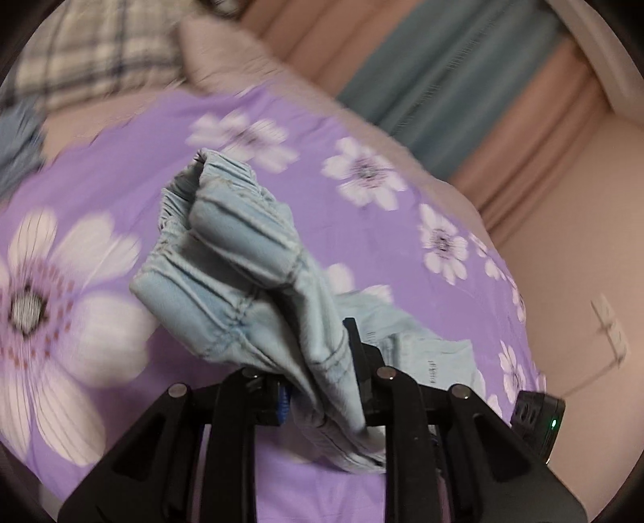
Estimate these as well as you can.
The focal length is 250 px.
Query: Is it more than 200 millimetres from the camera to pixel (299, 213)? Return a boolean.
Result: True
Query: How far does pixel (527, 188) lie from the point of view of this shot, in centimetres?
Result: Roughly 123.4 centimetres from the viewpoint.
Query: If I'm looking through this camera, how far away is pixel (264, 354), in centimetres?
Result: Looks like 7.6 centimetres.
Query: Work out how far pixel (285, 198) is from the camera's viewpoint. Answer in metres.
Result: I'd say 0.400 metres.
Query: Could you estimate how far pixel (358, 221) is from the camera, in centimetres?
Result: 49.2 centimetres.
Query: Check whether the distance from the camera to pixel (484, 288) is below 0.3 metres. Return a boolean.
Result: False
